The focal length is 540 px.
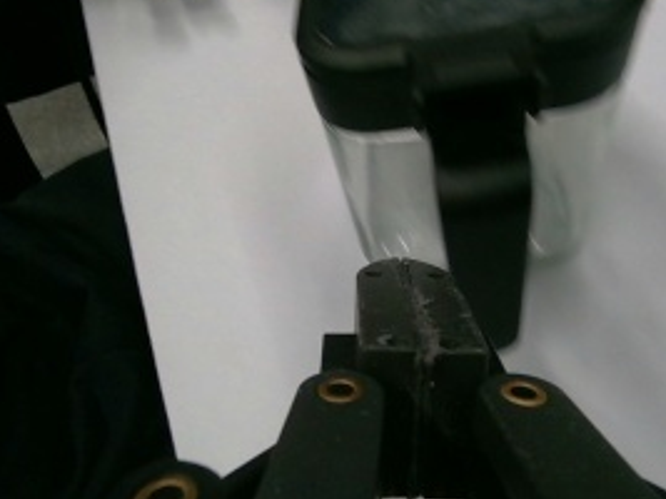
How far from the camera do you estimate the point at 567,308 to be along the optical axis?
0.162 meters

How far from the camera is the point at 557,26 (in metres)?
0.104

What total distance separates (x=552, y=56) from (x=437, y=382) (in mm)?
70

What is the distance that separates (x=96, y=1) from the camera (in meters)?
0.341

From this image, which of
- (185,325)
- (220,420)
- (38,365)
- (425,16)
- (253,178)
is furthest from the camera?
(38,365)

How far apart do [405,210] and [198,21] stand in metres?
0.184

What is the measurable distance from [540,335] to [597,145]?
0.253 ft

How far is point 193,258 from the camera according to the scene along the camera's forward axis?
20.4 centimetres

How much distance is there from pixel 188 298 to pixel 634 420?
5.69 inches

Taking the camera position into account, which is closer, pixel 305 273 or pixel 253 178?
pixel 305 273

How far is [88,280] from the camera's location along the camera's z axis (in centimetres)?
30.7

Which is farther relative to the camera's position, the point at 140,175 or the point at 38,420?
the point at 38,420

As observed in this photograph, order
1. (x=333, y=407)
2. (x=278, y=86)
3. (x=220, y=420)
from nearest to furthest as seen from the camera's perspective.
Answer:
(x=333, y=407) < (x=220, y=420) < (x=278, y=86)

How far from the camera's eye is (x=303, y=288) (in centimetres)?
18.5

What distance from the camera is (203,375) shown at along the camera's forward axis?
175mm

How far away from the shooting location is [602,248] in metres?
0.170

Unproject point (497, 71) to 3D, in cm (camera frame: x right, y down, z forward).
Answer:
(3.1, -3.4, 10.3)

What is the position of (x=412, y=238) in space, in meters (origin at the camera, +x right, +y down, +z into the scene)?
(0.027, -0.004, 0.185)

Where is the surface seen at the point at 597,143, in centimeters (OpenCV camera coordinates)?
(9.4, -3.8, 19.1)

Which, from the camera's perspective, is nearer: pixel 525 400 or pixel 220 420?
pixel 525 400

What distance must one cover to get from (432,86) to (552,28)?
25 millimetres

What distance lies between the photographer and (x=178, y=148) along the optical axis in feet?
0.793

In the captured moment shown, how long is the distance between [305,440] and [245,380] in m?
0.113
